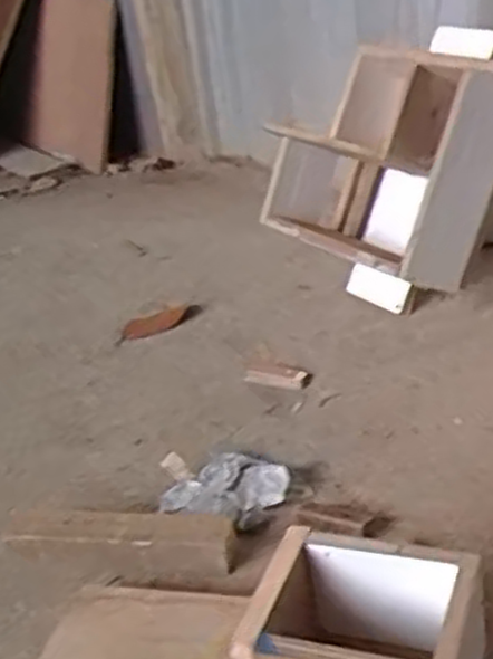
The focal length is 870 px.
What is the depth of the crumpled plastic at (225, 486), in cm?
97.8
